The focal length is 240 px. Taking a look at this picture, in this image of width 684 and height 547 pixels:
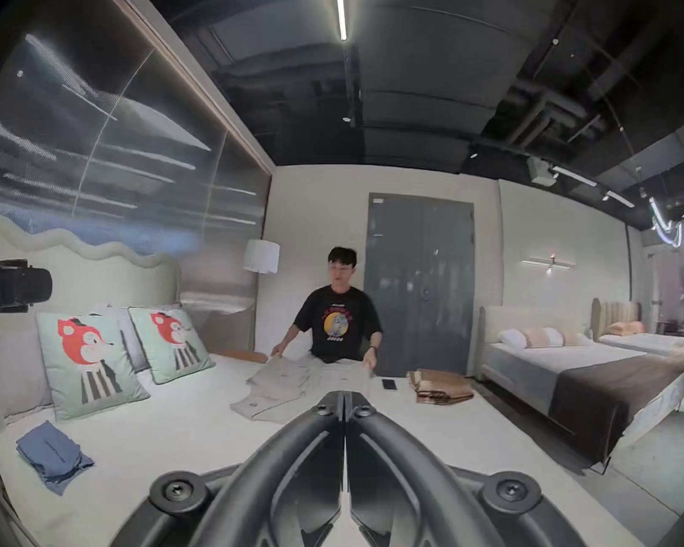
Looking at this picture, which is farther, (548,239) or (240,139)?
(548,239)

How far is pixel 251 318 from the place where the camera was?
9.244 feet

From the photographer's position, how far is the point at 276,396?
90.0 cm

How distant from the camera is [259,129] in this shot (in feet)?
11.173

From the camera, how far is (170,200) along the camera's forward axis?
142.8cm

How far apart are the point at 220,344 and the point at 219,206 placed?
1380 millimetres

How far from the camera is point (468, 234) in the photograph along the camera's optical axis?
2.856 meters

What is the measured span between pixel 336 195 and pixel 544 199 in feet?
10.703

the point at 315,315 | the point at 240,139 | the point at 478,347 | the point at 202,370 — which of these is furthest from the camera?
the point at 478,347

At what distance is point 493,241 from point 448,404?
270.5 centimetres

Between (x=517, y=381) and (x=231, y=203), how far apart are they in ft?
11.089

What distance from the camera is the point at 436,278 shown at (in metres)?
2.848

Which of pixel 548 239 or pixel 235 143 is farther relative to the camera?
pixel 548 239

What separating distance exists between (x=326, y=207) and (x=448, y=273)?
1.803 metres

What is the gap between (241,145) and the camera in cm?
234.4

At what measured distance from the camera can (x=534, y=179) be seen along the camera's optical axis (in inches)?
108.77

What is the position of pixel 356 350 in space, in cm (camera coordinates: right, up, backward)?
(9.6, -52.0, -156.4)

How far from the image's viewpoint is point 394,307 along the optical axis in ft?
9.396

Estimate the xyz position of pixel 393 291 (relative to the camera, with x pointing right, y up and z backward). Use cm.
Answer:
(63.6, -21.7, -288.6)

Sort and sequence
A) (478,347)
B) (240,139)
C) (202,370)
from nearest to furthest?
(202,370) → (240,139) → (478,347)

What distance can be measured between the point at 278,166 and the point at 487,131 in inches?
128.71

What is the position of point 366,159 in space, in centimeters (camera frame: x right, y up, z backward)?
(32.4, 155.1, -300.9)
